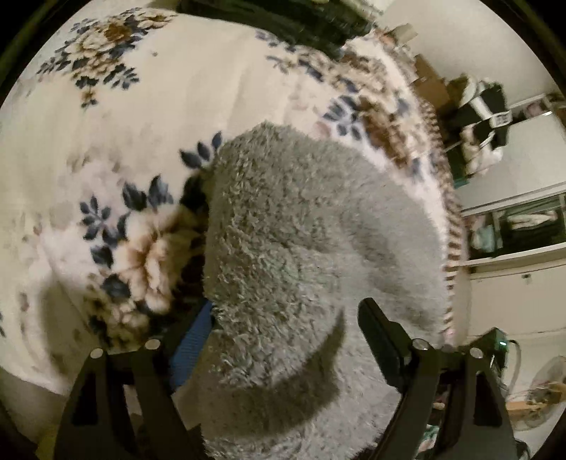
Is the spot at pixel (115, 180) nearer to the point the photo was taken from than the spot at pixel (420, 138)? Reply YES or NO.
Answer:
YES
Do you see a floral bedspread anywhere? Reply YES or NO.
Answer:
YES
